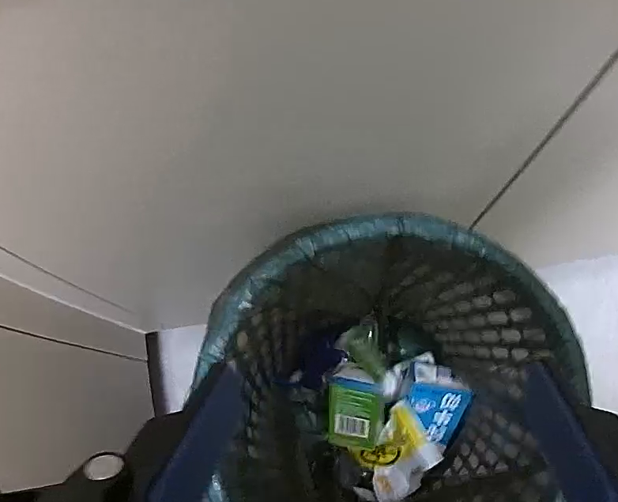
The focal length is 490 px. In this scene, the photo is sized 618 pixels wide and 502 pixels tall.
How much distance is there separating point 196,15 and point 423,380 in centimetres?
41.6

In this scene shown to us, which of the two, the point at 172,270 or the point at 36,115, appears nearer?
the point at 36,115

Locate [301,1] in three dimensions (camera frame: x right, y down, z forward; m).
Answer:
(-0.005, -0.086, 0.154)

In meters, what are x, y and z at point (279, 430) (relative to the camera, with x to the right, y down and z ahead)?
(-0.030, 0.161, 0.419)

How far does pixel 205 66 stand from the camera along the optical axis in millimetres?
180

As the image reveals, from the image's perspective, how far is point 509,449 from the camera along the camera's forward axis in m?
0.368

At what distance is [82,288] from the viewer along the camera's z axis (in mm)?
449

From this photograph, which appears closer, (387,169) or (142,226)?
(387,169)

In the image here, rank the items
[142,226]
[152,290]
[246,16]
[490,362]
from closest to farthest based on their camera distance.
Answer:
1. [246,16]
2. [142,226]
3. [490,362]
4. [152,290]

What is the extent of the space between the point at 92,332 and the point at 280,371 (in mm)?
254

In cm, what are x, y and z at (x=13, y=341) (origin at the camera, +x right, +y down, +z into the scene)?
(-26.9, 7.9, 37.4)

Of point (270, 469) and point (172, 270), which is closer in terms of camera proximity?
point (270, 469)

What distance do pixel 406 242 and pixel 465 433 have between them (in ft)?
0.771

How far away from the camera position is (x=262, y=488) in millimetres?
334

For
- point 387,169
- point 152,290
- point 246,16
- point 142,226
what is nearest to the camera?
point 246,16

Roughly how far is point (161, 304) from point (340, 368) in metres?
0.226

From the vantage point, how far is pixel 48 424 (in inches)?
15.87

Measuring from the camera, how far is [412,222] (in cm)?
33.8

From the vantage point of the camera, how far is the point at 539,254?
0.602 meters

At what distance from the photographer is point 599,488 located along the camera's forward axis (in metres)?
0.064

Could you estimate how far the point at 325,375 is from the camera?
0.489 metres

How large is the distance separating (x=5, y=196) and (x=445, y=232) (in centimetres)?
29.2

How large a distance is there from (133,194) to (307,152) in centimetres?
10.8
